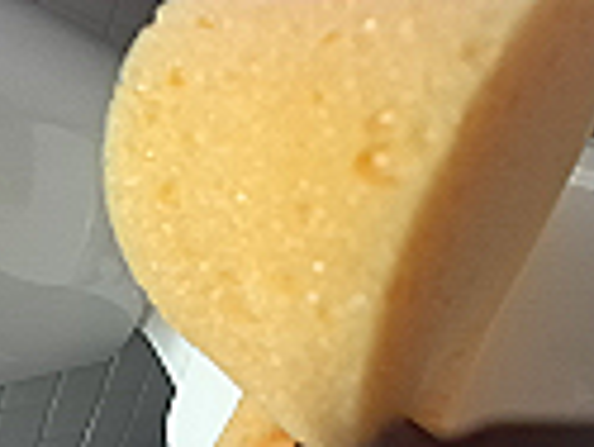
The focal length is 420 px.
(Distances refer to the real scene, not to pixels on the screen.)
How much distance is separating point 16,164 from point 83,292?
0.137 metres

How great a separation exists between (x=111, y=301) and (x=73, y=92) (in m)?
0.204

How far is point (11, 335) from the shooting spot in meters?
0.361

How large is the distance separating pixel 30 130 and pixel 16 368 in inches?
9.26

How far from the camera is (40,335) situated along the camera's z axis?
0.378 metres

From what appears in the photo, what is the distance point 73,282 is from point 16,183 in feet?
0.354

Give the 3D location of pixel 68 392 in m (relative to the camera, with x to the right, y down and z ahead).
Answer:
(-0.372, 0.276, 0.645)

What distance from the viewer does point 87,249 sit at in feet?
1.239

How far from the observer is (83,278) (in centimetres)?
38.3

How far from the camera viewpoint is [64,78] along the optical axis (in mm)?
318

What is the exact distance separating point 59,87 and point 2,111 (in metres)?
0.046

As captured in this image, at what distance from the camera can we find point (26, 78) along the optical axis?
0.300 m

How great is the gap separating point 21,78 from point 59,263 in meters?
0.162

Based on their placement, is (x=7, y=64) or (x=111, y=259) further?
(x=111, y=259)

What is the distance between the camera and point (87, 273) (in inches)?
15.13

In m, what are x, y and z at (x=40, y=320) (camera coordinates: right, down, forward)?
(-0.242, 0.092, 0.372)

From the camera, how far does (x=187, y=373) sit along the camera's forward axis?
375 mm

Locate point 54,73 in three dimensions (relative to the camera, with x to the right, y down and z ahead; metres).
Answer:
(-0.191, -0.118, 0.312)

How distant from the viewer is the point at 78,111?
1.092 feet
